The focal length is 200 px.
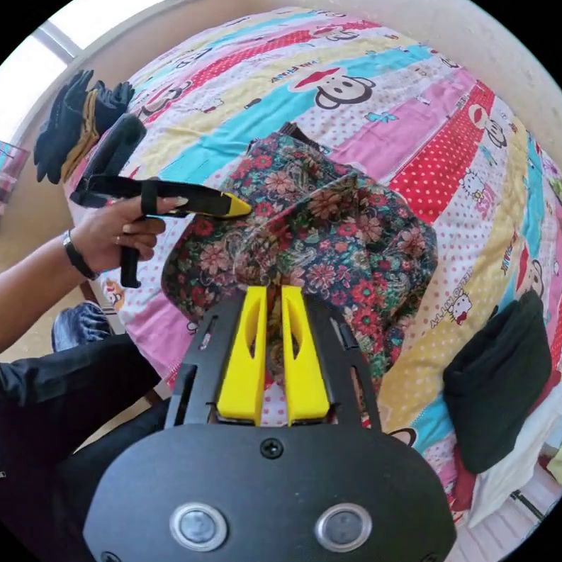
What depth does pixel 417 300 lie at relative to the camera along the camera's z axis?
198 millimetres

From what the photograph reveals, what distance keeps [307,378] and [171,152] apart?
17.38 inches

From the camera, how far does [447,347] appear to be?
227 mm

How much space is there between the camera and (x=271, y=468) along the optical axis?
1.41 inches

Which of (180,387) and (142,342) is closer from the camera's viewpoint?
(180,387)

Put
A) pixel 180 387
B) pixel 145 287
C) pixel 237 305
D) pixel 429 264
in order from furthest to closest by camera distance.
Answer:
pixel 145 287, pixel 429 264, pixel 237 305, pixel 180 387

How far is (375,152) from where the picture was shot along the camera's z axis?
285 mm

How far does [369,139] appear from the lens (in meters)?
0.289

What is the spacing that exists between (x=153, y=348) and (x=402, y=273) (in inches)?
13.75

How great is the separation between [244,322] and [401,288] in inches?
6.84

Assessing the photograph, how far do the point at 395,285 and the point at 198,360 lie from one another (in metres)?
0.195

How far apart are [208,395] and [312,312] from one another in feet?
0.202

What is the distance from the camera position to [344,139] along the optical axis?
0.296 m

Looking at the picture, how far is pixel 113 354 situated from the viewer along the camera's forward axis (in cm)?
31.1

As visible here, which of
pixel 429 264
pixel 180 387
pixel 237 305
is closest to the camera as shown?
pixel 180 387

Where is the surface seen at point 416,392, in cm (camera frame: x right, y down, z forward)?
(20.1, 15.8, 22.3)

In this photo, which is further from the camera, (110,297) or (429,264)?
(110,297)

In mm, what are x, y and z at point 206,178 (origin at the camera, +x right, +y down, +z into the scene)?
(-122, -173, 296)

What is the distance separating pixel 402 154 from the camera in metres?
0.276

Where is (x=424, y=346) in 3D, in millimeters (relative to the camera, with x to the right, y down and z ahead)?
(208, 91, 233)

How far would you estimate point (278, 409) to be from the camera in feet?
0.721

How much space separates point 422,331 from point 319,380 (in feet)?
0.841
